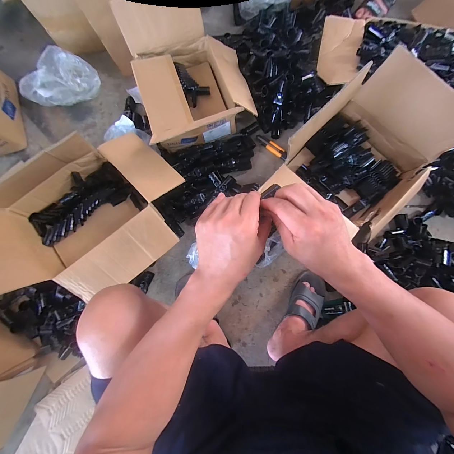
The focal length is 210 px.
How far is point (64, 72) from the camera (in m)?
0.73
